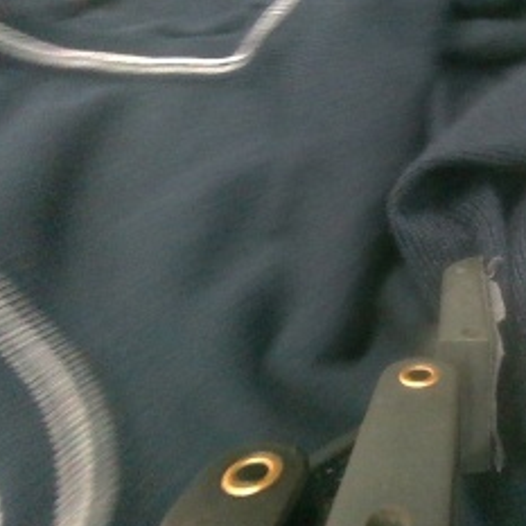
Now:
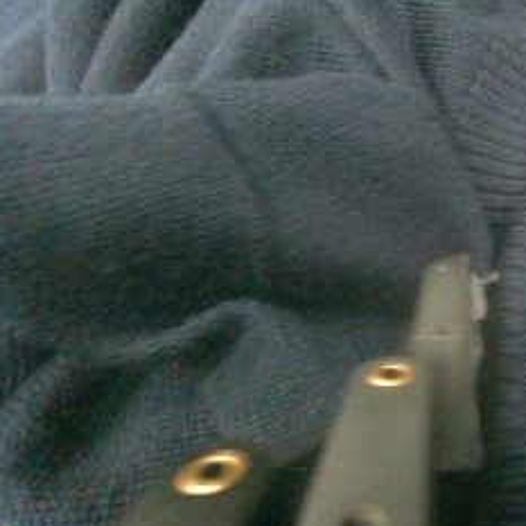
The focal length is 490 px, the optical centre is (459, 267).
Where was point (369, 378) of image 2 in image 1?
on the gripper
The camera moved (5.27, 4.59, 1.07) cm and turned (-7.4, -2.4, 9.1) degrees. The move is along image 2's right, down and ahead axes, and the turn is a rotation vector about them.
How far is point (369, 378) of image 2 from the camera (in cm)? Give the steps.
In image 1: it moves with the camera, so can't triangulate
Depth by eye ≈ 7.1 cm
